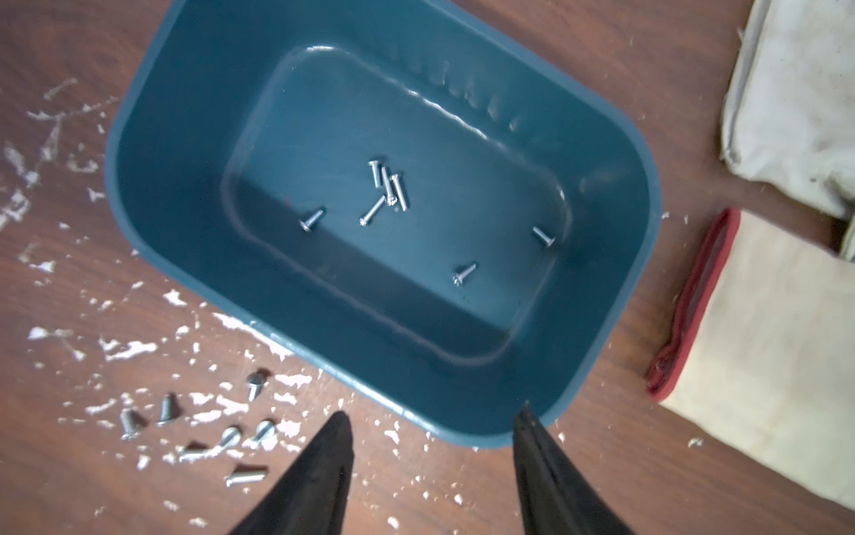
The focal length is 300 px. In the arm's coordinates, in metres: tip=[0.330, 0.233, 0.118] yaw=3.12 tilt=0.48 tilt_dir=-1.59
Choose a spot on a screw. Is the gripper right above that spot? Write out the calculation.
Screw: at (366, 218)
Spot straight below the gripper: (430, 342)
Error right in the image ≈ -0.043 m
Error up in the image ≈ 0.078 m
Image right, in the arm's axes = (cos(yaw), sin(yaw)) = (cos(3.12), sin(3.12)) = (-1.000, 0.022)
Image up, in the arm's axes = (-sin(yaw), cos(yaw)) = (-0.022, -1.000)
Move = error right × image right + error up × image up = -0.043 × (-1.000, 0.022) + 0.078 × (-0.022, -1.000) = (0.041, -0.079) m
Goal = tip + move = (0.330, 0.233) + (0.041, -0.079) = (0.371, 0.154) m
Distance to move = √(0.041² + (-0.079)²) = 0.089 m
Lined up (within 0.02 m)? 0.089 ≥ 0.02, so no
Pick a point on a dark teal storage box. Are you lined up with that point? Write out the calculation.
Dark teal storage box: at (277, 92)
Spot straight below the gripper: (430, 342)
Error right in the image ≈ -0.103 m
Error up in the image ≈ 0.156 m
Image right, in the arm's axes = (cos(yaw), sin(yaw)) = (cos(3.12), sin(3.12)) = (-1.000, 0.022)
Image up, in the arm's axes = (-sin(yaw), cos(yaw)) = (-0.022, -1.000)
Move = error right × image right + error up × image up = -0.103 × (-1.000, 0.022) + 0.156 × (-0.022, -1.000) = (0.100, -0.158) m
Goal = tip + move = (0.330, 0.233) + (0.100, -0.158) = (0.430, 0.075) m
Distance to move = √(0.100² + (-0.158)²) = 0.187 m
Lined up (within 0.02 m)? 0.187 ≥ 0.02, so no
